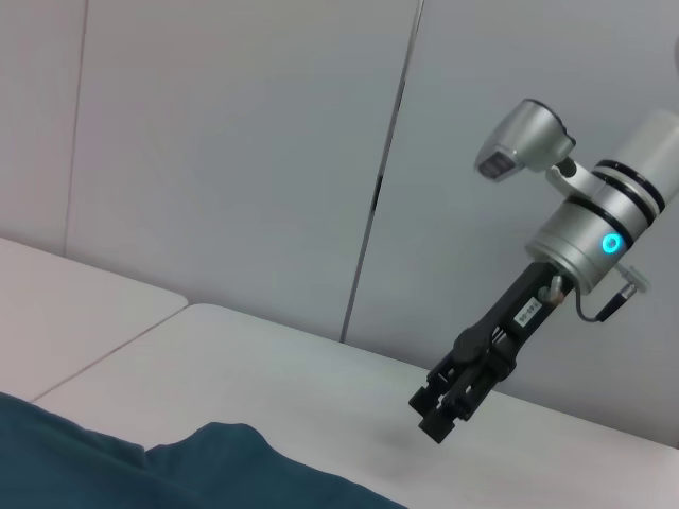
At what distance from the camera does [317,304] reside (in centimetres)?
78.7

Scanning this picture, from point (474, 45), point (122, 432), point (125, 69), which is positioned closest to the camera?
point (122, 432)

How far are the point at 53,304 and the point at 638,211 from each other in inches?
22.98

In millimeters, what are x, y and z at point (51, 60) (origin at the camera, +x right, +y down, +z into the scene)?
(-344, -243, 799)

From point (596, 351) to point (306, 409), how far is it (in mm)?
338

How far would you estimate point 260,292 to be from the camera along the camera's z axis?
0.802 meters

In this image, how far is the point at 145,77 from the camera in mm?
773

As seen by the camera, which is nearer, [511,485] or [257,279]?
[511,485]

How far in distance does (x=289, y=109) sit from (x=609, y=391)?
48.0 cm

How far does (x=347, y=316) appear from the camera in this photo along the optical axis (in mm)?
782

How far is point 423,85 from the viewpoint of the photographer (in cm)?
69.4

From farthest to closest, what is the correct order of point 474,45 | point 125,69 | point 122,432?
point 125,69, point 474,45, point 122,432

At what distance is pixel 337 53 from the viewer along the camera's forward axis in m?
0.709

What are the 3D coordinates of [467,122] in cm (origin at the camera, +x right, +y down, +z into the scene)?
(14.3, -14.6, 69.2)

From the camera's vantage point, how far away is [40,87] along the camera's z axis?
2.660 feet

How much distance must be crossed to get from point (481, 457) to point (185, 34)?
0.557 metres

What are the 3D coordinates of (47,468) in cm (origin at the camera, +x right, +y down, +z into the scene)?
(-19.8, 14.6, 45.3)

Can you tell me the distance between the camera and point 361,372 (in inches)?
27.87

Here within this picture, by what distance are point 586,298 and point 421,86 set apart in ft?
0.958

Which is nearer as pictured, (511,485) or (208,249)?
(511,485)

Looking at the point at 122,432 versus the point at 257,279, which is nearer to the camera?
the point at 122,432

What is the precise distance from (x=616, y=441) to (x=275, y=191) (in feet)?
1.515

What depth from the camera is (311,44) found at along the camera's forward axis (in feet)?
2.343
